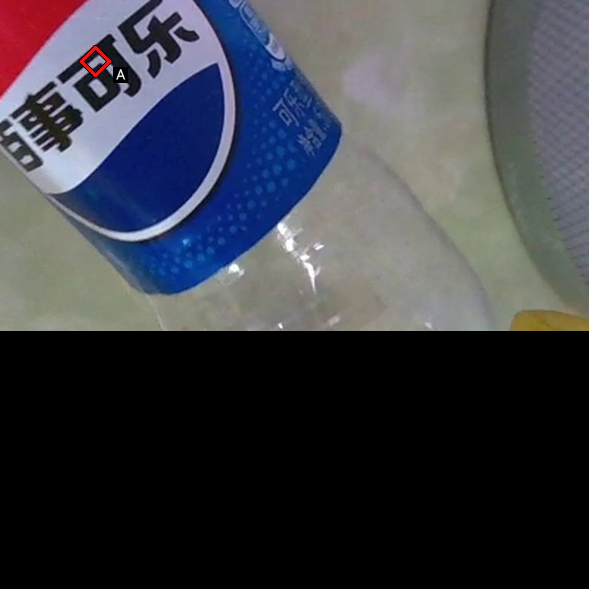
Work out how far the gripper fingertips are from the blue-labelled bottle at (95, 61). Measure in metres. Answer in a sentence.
The blue-labelled bottle at (95, 61) is located 0.044 meters from the end effector's fingertips.
